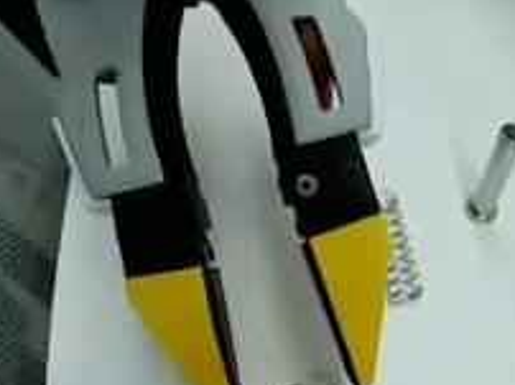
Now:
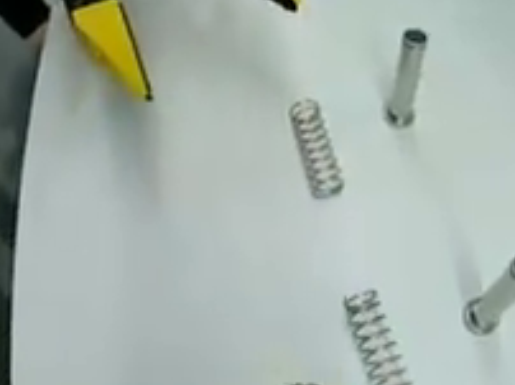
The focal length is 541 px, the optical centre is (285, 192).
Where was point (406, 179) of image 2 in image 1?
[488, 283]
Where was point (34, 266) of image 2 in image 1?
[71, 351]
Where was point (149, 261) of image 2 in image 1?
hidden
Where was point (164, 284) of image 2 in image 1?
out of view
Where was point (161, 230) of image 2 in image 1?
hidden
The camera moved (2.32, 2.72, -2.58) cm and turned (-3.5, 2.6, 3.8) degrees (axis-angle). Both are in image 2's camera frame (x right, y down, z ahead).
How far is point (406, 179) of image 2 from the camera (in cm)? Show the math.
Same point in image 1: (488, 283)
Lens distortion: too large to triangulate
Depth by eye ≈ 26.0 cm
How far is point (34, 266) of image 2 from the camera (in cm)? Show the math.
Same point in image 1: (71, 351)
Lens distortion: too large to triangulate
Depth by eye ≈ 24.5 cm
